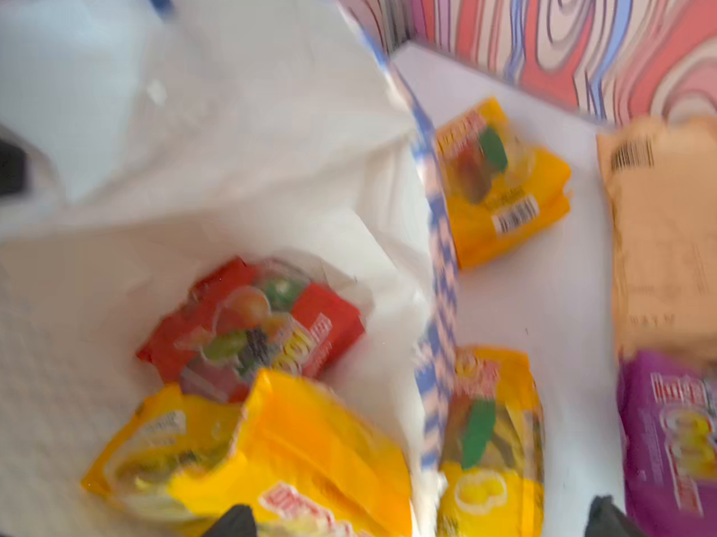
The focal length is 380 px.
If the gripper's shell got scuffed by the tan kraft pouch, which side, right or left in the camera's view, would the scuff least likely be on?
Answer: left
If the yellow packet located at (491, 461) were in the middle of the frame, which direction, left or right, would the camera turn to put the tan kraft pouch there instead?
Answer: right
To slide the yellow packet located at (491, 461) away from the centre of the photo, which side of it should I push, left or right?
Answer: left
